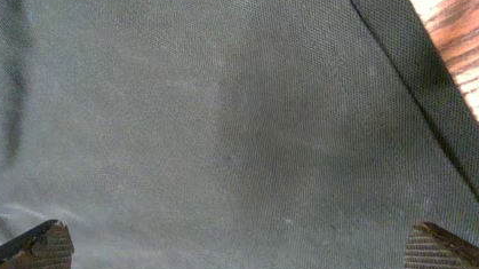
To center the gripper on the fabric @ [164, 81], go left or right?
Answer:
left
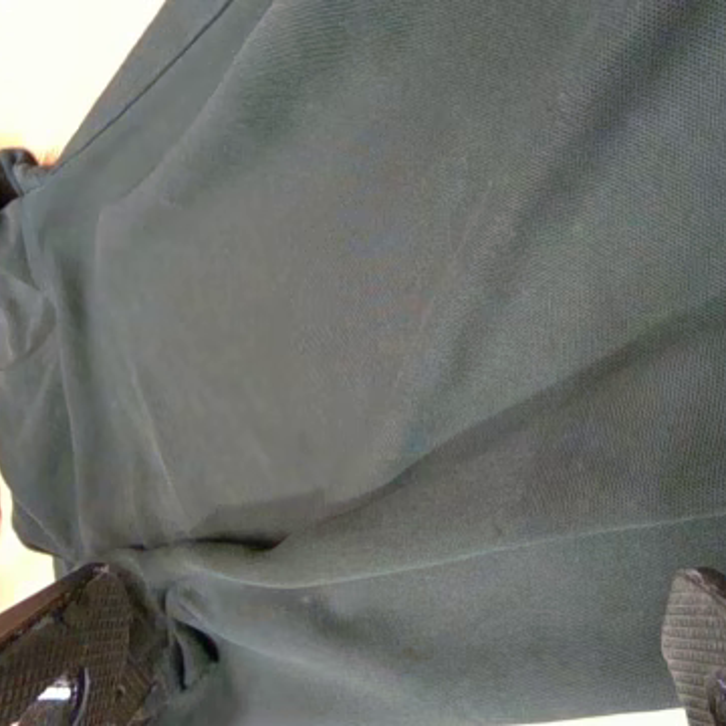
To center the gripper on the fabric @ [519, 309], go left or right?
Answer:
right
